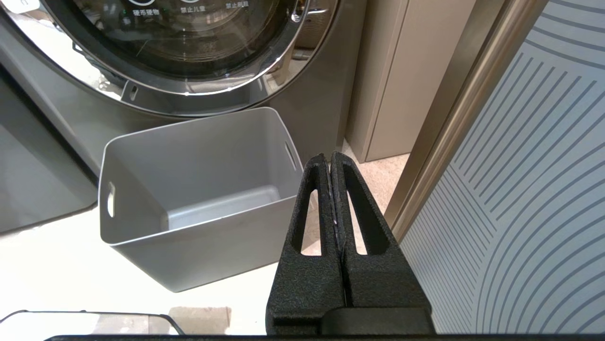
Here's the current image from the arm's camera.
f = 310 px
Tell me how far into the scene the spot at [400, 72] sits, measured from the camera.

The spot at [400, 72] sits about 700 mm away.

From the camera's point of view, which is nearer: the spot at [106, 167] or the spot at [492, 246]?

The spot at [492, 246], I think.

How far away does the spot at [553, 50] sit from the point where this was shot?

The depth is 251 mm.

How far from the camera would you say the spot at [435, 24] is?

I'd estimate 625 mm.

